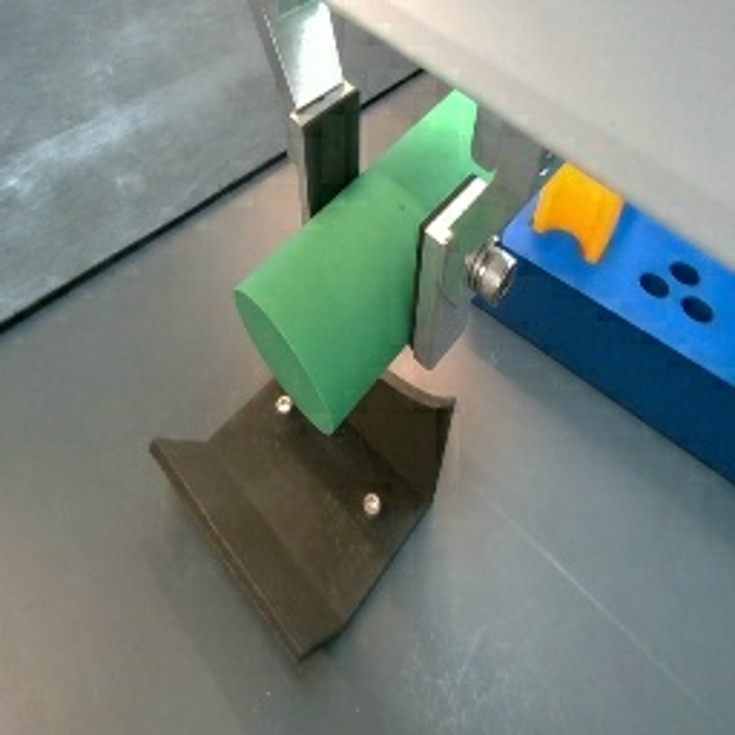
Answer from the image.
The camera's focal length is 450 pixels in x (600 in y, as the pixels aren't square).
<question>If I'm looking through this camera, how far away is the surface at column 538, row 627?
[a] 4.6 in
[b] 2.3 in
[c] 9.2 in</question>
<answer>c</answer>
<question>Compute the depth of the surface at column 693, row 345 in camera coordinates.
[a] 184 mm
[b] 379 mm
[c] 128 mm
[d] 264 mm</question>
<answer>d</answer>
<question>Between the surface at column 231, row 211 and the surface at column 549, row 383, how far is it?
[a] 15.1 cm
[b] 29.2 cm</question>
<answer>b</answer>
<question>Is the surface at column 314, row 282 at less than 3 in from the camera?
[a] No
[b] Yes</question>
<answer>a</answer>
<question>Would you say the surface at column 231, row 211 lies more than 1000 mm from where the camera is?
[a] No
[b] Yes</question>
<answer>a</answer>
